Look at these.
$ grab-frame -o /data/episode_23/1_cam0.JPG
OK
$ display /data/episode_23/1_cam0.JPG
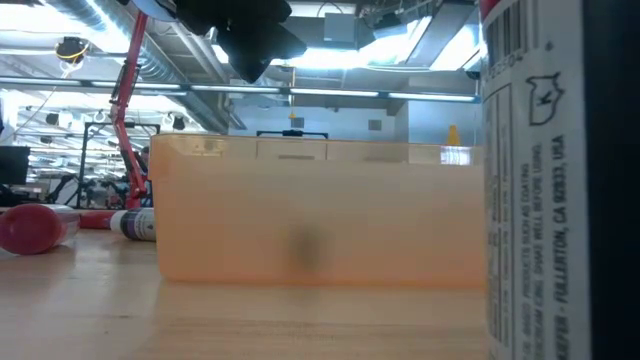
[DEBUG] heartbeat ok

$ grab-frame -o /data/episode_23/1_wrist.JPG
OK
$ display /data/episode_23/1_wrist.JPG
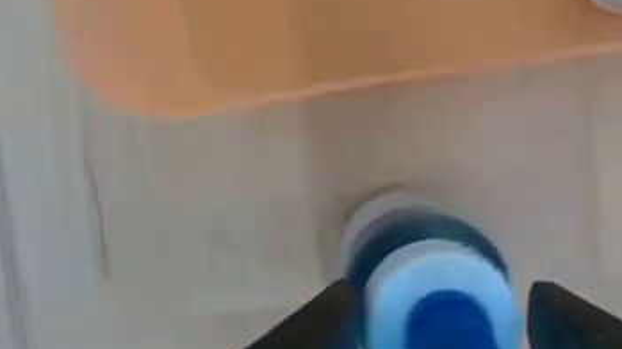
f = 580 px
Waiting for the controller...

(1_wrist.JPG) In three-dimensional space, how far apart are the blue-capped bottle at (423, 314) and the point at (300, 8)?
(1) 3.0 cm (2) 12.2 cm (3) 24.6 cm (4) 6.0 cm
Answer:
2
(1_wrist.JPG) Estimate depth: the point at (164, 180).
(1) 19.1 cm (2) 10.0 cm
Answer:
1
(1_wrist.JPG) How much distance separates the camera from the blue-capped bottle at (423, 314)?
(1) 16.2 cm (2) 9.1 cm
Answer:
2
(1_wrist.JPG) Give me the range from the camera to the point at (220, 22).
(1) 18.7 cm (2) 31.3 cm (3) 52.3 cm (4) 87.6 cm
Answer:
1
